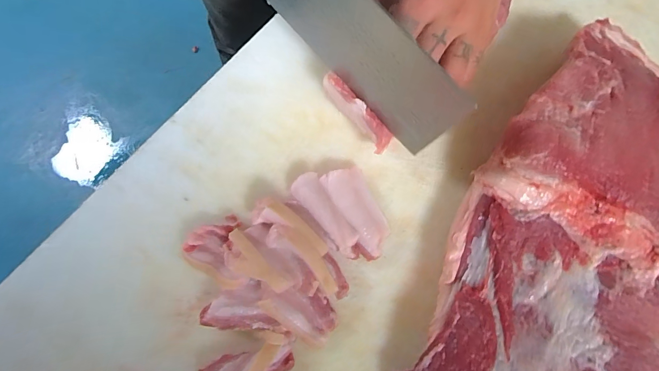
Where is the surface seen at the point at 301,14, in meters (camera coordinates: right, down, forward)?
(-0.023, -0.138, 0.278)

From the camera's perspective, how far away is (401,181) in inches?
12.75

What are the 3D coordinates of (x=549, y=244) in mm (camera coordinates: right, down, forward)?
(170, 46, 266)

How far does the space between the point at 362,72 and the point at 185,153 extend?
18.3cm

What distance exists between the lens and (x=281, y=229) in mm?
280

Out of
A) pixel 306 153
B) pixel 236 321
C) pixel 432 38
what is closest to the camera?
pixel 432 38

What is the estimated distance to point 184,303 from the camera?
0.980 ft

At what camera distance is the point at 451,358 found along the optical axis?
255 millimetres

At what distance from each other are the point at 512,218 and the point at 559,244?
43 millimetres

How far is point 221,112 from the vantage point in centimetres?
33.2

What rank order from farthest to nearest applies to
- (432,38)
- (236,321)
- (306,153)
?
(306,153), (236,321), (432,38)

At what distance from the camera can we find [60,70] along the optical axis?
120.1 cm

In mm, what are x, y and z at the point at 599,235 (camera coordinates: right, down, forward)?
(204, 38, 262)

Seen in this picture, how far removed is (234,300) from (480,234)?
8.10 inches

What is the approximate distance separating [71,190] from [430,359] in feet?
4.004

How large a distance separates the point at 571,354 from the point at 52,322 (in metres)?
0.411

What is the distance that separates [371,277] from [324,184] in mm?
91

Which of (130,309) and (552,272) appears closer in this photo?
(552,272)

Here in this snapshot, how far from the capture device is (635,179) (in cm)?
25.4

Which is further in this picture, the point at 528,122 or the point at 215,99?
the point at 215,99

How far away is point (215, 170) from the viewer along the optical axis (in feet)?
1.061

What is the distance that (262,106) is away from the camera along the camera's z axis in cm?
33.7

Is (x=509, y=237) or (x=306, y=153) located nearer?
(x=509, y=237)
